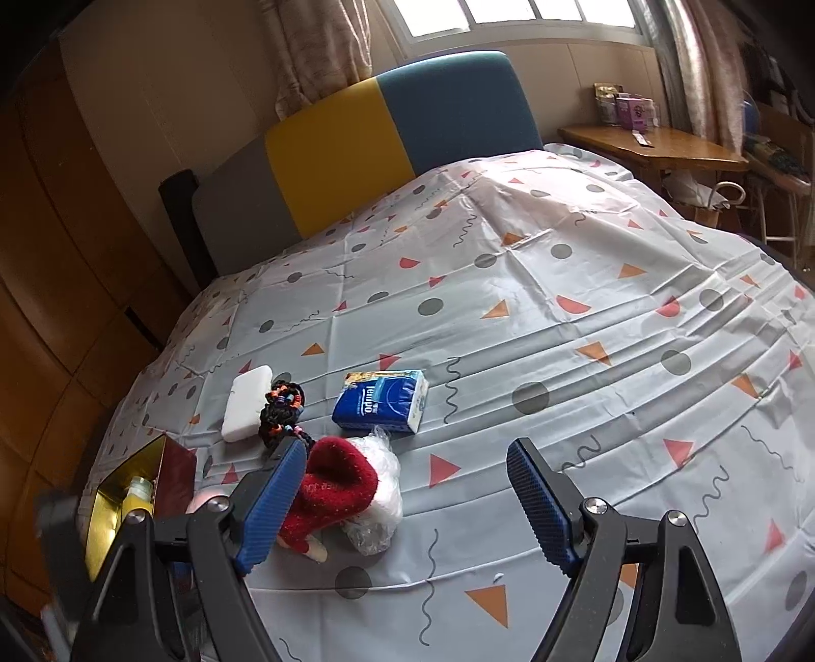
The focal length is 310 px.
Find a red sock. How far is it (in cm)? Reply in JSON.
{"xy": [331, 483], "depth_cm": 17.2}
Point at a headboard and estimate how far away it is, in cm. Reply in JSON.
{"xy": [382, 137], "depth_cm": 68.8}
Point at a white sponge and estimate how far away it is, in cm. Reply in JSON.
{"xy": [247, 402], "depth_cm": 32.4}
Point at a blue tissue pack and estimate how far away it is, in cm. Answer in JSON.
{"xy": [379, 402], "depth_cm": 25.7}
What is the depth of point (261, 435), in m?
0.273
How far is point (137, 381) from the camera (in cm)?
64.5
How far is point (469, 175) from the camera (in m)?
0.504
